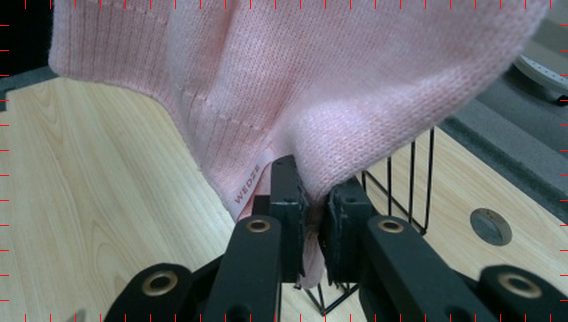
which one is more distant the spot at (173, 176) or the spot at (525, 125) spot at (525, 125)
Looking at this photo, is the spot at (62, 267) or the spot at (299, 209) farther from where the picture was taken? spot at (62, 267)
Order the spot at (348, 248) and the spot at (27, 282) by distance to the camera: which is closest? spot at (348, 248)
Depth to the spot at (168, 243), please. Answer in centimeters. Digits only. 31.8
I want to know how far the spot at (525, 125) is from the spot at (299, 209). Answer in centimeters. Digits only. 168.0
